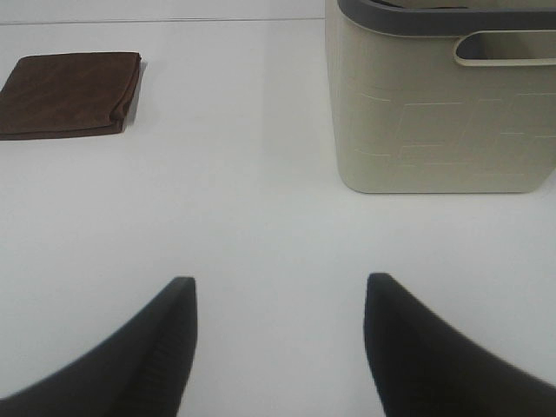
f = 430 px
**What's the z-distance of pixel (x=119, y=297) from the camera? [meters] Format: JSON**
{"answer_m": 0.384}

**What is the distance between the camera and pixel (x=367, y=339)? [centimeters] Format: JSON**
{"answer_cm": 11.8}

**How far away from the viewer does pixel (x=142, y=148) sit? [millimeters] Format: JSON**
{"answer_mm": 511}

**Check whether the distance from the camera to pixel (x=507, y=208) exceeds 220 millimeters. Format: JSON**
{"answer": true}

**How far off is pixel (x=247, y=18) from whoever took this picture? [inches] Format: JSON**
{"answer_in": 27.6}

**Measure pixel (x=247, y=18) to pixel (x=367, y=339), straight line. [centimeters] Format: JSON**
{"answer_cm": 66.9}

